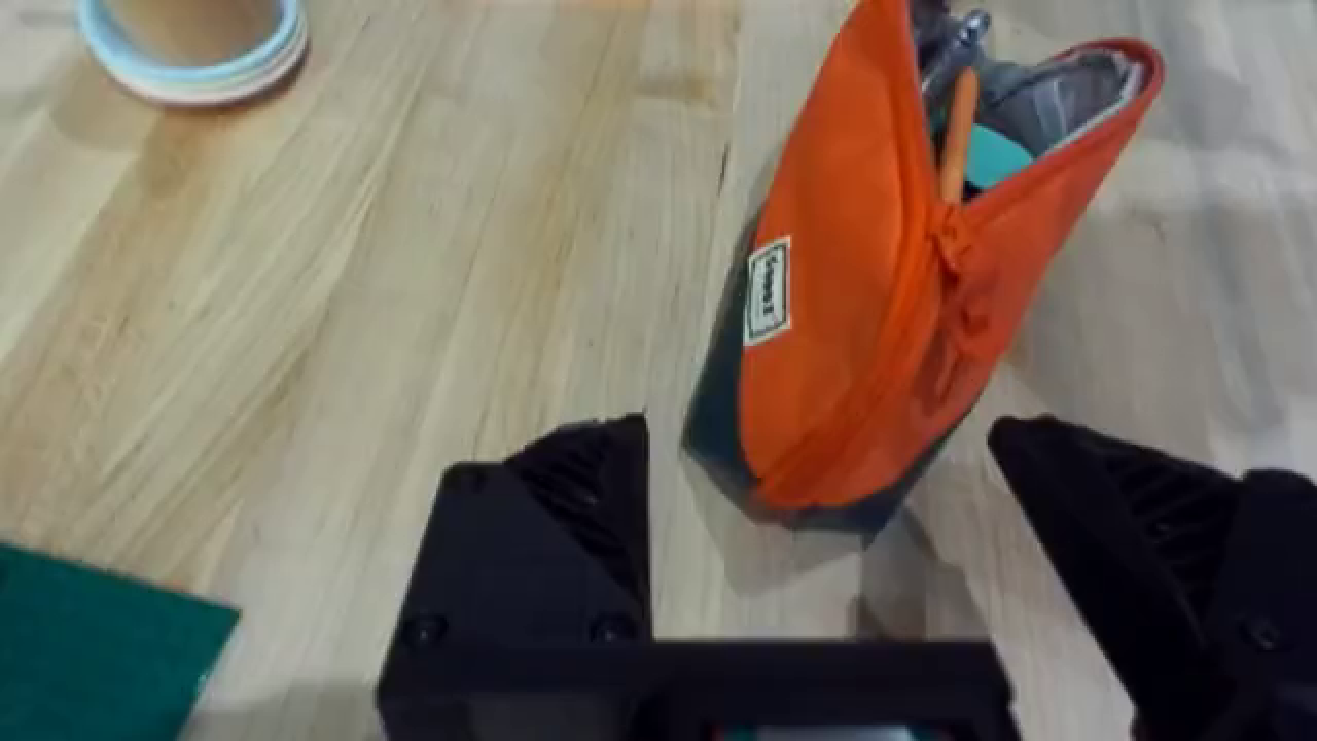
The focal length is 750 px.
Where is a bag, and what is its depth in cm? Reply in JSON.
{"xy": [885, 278], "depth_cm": 20.8}
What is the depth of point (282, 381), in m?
0.259
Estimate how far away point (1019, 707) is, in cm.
24.7
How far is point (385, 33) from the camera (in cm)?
33.9
